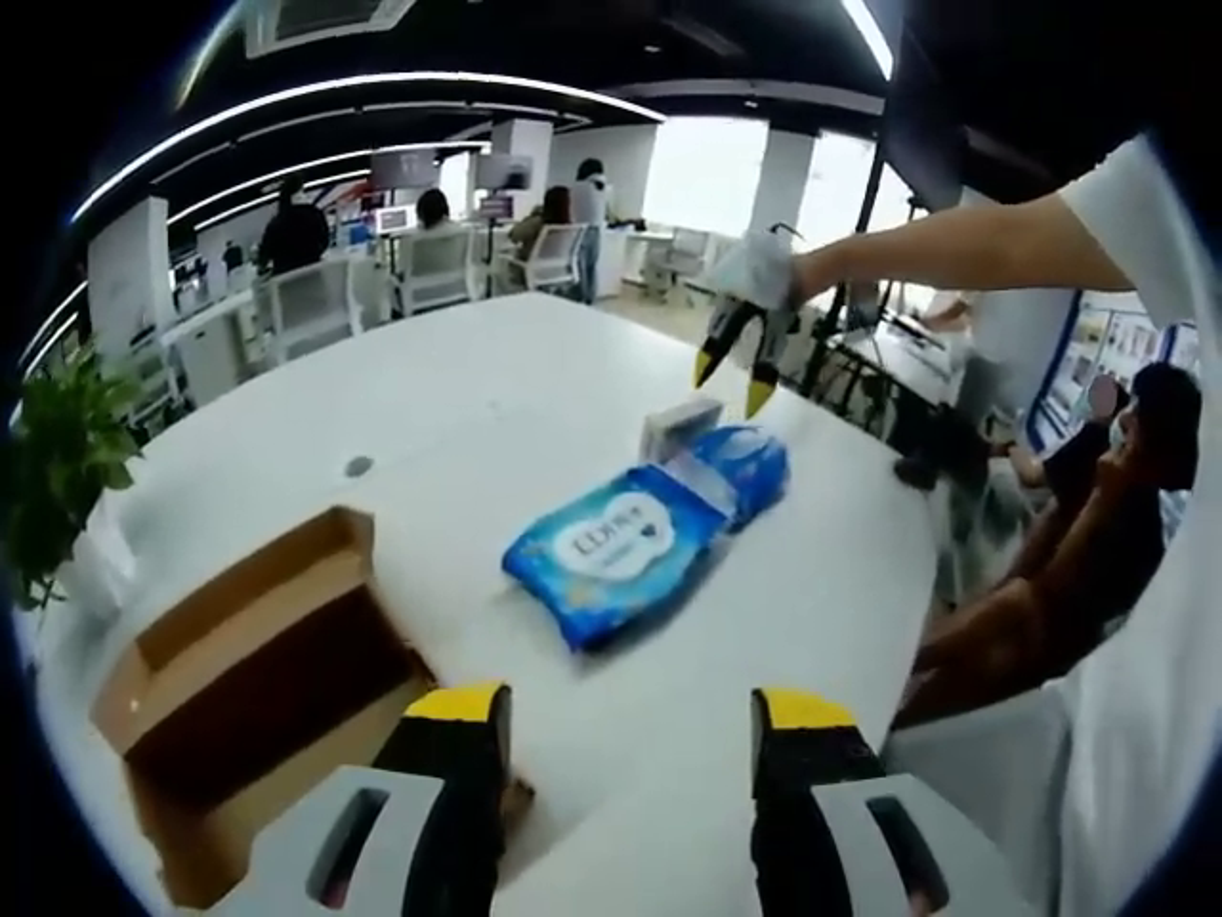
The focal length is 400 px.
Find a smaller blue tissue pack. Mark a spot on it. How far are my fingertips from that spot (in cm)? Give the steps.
Where the fingertips would meet: pixel (623, 650), depth ~ 12.4 cm
Smaller blue tissue pack: pixel (749, 457), depth ~ 42.8 cm
Ahead = object depth - fingertip depth = 42.8 - 12.4 = 30.4 cm
Right of the fingertips ~ 13.3 cm
Down from the fingertips ~ -9.2 cm
Distance = sqrt(ahead**2 + right**2 + down**2) = sqrt(30.4**2 + 13.3**2 + (-9.2)**2) = 34.4 cm
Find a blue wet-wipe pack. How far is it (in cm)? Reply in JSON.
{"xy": [608, 558], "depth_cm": 31.4}
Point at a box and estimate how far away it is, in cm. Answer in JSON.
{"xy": [316, 688], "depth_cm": 19.3}
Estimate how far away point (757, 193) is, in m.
3.722
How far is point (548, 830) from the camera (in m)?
0.187
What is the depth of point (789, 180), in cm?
341.5
